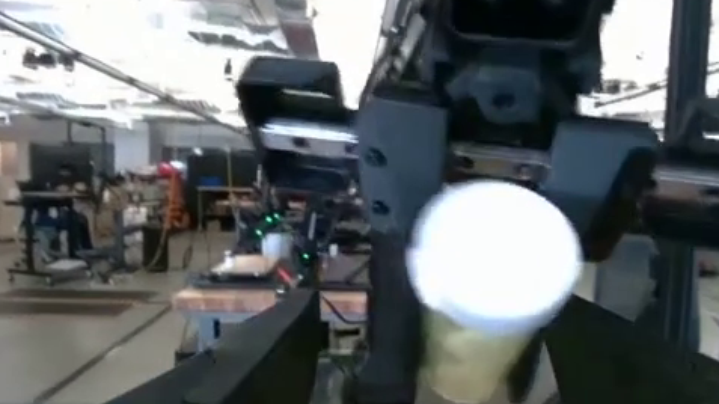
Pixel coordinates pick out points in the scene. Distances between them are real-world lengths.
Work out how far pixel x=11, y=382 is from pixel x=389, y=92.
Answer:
It comes to 3.43 m.
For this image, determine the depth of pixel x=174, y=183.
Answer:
Depth: 5.61 m.
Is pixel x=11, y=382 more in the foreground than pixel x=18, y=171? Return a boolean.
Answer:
true
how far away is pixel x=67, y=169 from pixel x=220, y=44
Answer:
Looks like 2.14 m.
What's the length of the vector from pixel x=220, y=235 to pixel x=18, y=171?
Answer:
That's roughly 2.28 m.
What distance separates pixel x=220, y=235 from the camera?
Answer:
About 5.62 m from the camera.
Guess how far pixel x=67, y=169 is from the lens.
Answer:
That's 5.47 m.
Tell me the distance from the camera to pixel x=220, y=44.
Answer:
It's 5.25 m away.
